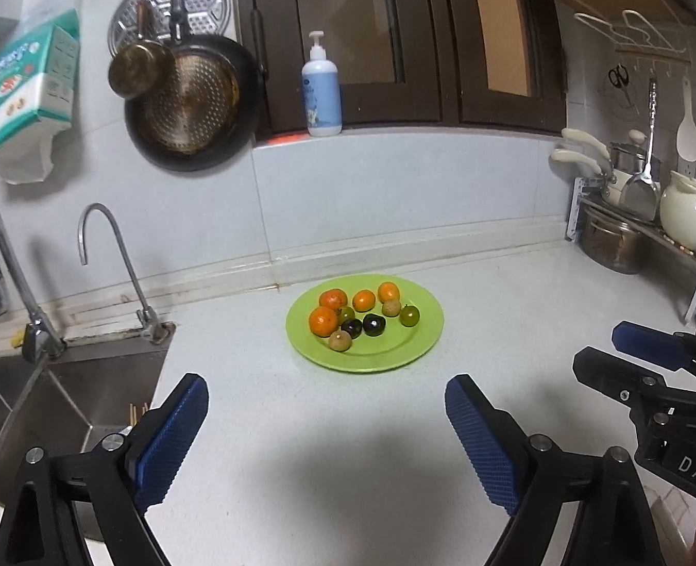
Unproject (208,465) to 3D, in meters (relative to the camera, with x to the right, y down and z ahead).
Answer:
(-0.135, 0.181, 0.253)

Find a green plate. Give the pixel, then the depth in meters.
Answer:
[413,350], 0.367 meters

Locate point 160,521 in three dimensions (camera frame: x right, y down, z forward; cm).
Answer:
(-16.9, 22.1, 19.0)

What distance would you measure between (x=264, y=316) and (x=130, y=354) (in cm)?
24.3

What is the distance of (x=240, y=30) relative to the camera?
0.366 m

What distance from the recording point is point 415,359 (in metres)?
0.353

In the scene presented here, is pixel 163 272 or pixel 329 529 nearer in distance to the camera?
pixel 329 529

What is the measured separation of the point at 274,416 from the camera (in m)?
0.311

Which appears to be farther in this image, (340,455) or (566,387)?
(566,387)

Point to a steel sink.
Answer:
(21, 404)

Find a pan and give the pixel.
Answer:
(191,105)

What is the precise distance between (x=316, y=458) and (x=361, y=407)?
76 millimetres

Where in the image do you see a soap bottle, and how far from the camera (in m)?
(321,89), 0.426 m

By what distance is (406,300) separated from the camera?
469 millimetres

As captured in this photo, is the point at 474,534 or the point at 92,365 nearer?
the point at 474,534

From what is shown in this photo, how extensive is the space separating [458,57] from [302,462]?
0.709 meters

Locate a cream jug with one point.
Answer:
(689, 216)

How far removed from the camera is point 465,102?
0.535 m

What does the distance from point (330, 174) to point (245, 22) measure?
315 millimetres

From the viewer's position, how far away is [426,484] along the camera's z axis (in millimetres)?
233

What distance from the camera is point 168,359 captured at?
0.394 m

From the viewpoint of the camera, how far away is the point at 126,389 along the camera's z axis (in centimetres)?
35.3
